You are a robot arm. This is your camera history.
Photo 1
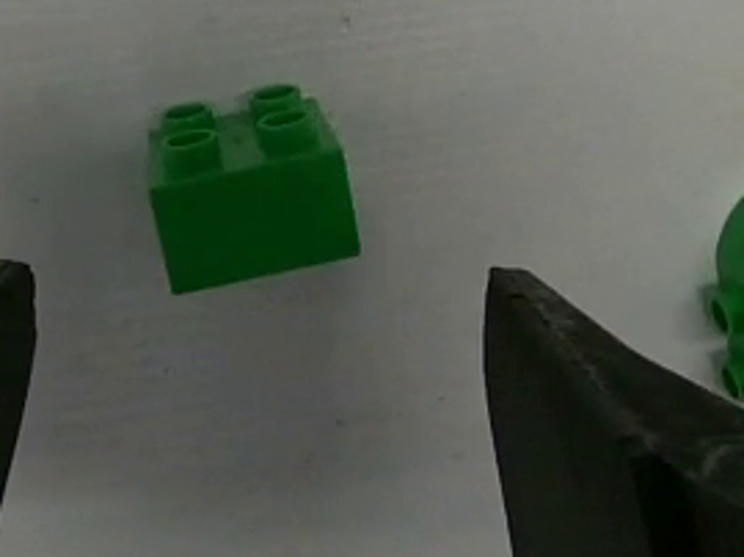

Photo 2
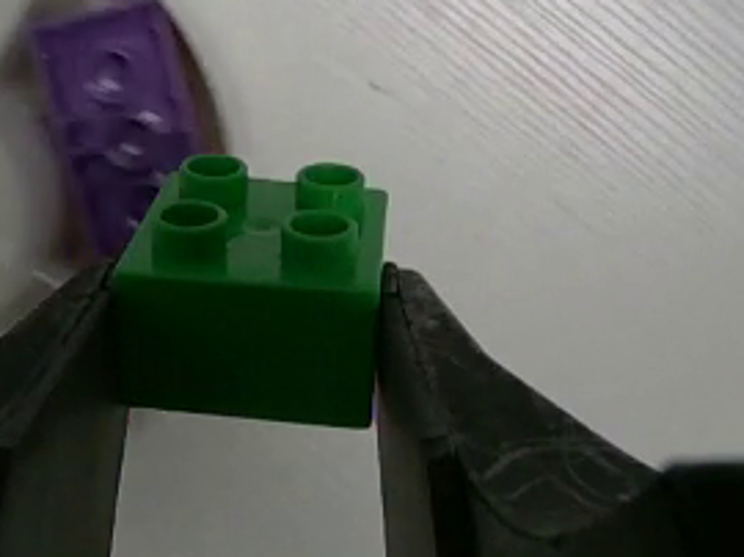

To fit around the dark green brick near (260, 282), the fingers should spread 3.2 cm.
